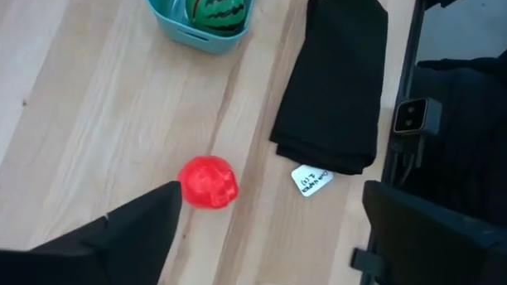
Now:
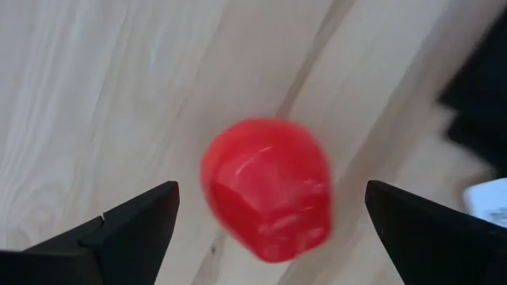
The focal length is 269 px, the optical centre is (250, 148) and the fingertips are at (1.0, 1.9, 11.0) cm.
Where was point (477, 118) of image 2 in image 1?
[283, 144]
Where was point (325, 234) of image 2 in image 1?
[236, 193]
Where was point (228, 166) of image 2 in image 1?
[191, 176]
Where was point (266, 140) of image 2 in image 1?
[205, 163]
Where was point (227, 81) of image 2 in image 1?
[179, 145]
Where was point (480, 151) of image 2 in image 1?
[289, 156]
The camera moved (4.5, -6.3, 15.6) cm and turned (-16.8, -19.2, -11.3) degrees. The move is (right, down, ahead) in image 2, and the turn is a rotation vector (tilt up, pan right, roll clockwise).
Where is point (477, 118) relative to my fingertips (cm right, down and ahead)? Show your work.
Match in image 1: (283, 144)
Lens distortion: small
Without the rotation = (283, 144) rotated by (16.8, 19.2, 11.3) degrees = (395, 75)
Shift in x = 395 - 477 = -82 px
Pixels from centre = 395 - 250 = 145 px
Depth = (focal length * move right - pixels from centre * move ahead) / shift = (269 * 4.5 - 145 * 15.6) / (-82) = (1210.5 - 2262) / (-82) = -1051.5 / (-82) = 12.8 cm
Right of the camera ~ 11.0 cm
Down from the camera ~ -1.4 cm
Offset = (right, down, depth) - fingertips = (11.0, -1.4, 12.8) - (1.0, 1.9, 11.0) = (10.0, -3.3, 1.8) cm
If I closed now, would that point be between the fingertips? no
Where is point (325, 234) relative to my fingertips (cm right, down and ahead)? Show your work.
Match in image 1: (236, 193)
Lens distortion: small
Without the rotation = (236, 193) rotated by (16.8, 19.2, 11.3) degrees = (327, 119)
Shift in y = 119 - 234 = -115 px
Pixels from centre = 119 - 148 = -29 px
Depth = (focal length * move down - pixels from centre * move ahead) / shift = (269 * (-6.3) - (-29) * 15.6) / (-115) = (-1694.7 - (-452.4)) / (-115) = -1242.3 / (-115) = 10.8 cm
Right of the camera = (x - centre x) * depth / focal length = (325 - 250) * 10.8 / 269 = 3.0 cm
Down from the camera = (y - centre y) * depth / focal length = (234 - 148) * 10.8 / 269 = 3.5 cm
Offset = (right, down, depth) - fingertips = (3.0, 3.5, 10.8) - (1.0, 1.9, 11.0) = (2.0, 1.6, -0.2) cm
If I closed now, would that point be between the fingertips? maybe
